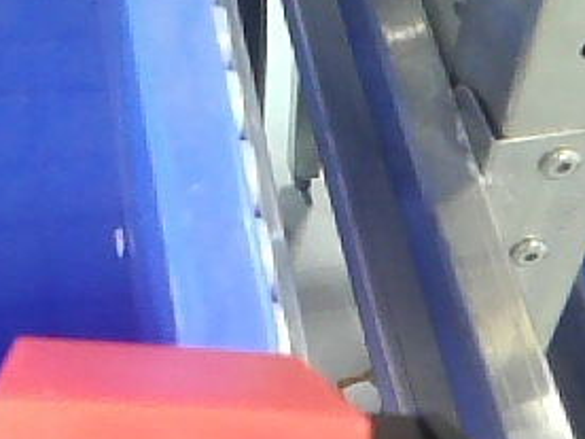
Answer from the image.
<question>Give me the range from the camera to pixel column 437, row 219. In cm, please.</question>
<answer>37.0 cm</answer>
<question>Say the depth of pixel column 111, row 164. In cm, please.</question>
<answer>39.0 cm</answer>
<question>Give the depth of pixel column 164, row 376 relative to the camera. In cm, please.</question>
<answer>10.2 cm</answer>
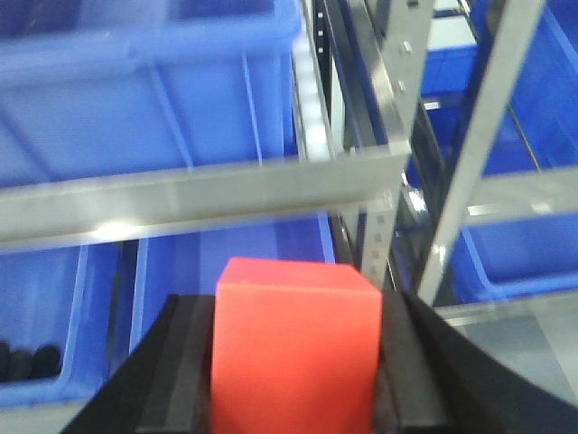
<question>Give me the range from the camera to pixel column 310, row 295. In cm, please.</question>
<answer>9.1 cm</answer>
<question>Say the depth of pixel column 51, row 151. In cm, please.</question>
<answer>36.0 cm</answer>
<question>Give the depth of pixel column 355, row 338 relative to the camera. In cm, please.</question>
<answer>9.2 cm</answer>
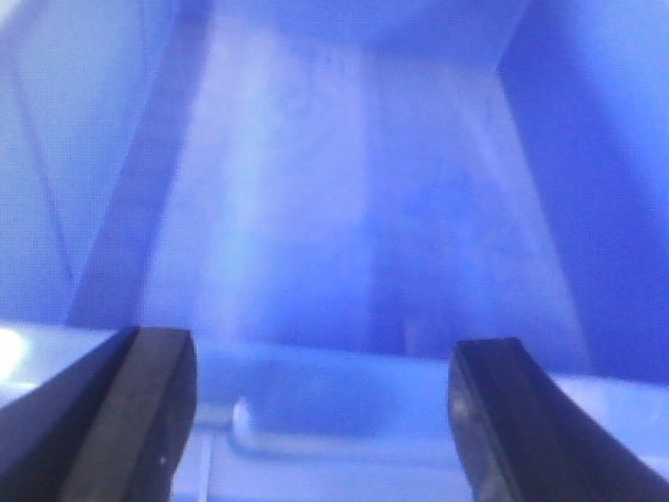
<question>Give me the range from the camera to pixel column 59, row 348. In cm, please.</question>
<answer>15.2 cm</answer>
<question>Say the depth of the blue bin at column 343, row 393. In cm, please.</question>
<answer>17.0 cm</answer>
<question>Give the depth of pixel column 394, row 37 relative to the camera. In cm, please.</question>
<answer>55.2 cm</answer>
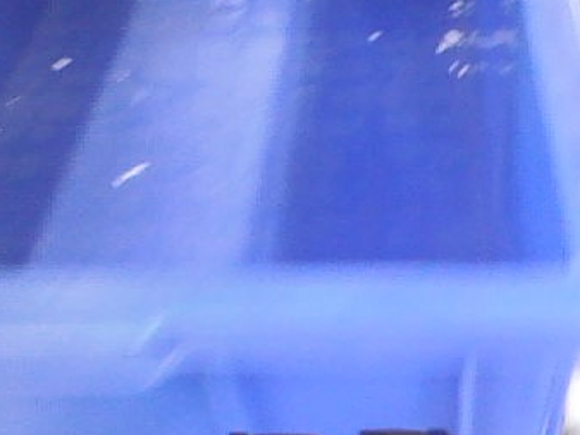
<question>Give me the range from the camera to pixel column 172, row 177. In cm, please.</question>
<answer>50.3 cm</answer>
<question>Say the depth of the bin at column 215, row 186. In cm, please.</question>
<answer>49.2 cm</answer>
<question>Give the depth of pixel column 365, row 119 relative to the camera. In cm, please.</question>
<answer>52.0 cm</answer>
